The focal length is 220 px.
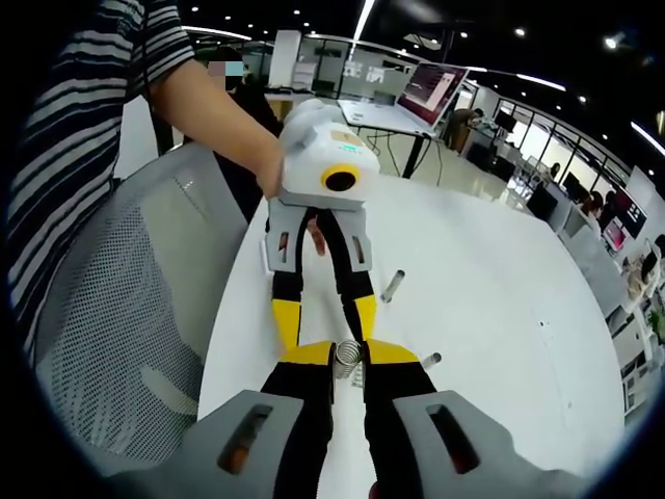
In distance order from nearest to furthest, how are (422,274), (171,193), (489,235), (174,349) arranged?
(174,349) < (171,193) < (422,274) < (489,235)

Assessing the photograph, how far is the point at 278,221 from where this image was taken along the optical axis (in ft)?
0.559

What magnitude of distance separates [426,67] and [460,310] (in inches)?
32.07

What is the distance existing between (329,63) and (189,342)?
577.7 centimetres

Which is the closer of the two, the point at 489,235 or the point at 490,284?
the point at 490,284

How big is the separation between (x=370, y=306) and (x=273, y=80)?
5.849 metres

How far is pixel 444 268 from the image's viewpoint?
0.371 m

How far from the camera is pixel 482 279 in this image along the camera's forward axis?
36.9 cm

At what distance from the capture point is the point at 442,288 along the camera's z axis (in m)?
0.334

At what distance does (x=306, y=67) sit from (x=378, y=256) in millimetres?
5721

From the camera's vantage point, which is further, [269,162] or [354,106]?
[354,106]

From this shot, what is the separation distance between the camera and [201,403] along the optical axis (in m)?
0.150

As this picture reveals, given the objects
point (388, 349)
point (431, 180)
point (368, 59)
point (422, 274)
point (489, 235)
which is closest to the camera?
point (388, 349)

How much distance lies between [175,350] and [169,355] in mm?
10

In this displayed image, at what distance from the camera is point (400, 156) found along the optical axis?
279.9cm

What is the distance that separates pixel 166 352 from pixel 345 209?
264mm

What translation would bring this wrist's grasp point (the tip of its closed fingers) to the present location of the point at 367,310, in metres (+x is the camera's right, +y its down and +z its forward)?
(0.018, -0.008, 0.051)

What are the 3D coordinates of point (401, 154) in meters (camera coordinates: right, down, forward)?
(0.866, -1.308, 2.890)

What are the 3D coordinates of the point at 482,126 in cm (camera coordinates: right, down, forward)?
(323.5, -272.8, 372.2)

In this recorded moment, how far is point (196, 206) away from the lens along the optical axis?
0.847 ft

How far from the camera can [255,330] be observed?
234mm

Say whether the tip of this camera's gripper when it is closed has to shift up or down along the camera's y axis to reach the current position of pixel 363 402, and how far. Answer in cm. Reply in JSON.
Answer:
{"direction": "down", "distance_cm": 10.8}

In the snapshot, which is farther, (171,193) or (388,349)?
(171,193)

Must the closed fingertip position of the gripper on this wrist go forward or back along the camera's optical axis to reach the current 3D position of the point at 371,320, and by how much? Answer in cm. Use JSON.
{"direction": "forward", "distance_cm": 4.9}

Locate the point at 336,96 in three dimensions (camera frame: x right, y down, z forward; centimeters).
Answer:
(-12.3, -359.6, 442.7)

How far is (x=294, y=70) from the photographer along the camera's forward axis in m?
4.030

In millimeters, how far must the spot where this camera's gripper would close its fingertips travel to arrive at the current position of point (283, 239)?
93
